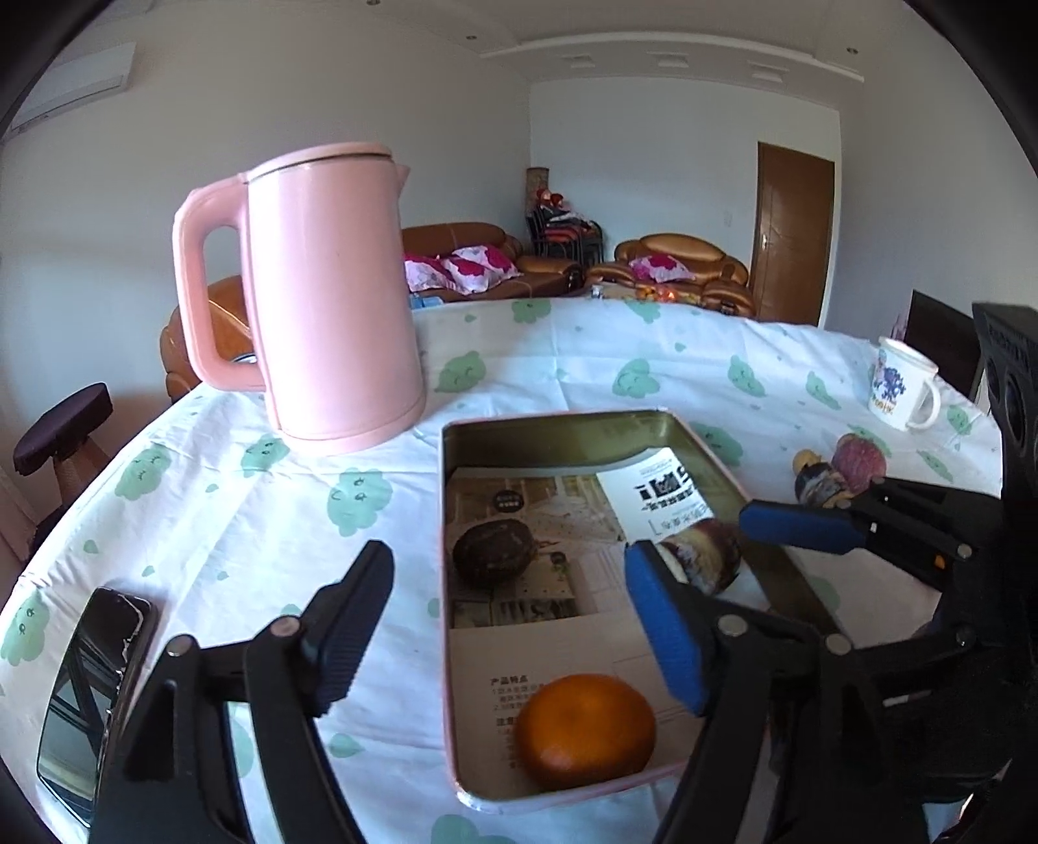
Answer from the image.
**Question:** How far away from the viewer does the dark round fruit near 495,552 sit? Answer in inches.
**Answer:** Looks like 6.9 inches.

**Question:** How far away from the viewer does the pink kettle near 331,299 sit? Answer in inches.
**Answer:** Looks like 9.5 inches.

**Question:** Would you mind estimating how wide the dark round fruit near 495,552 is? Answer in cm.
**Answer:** Just about 4.0 centimeters.

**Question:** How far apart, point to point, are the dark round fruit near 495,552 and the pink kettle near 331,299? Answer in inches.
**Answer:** Close to 7.8 inches.

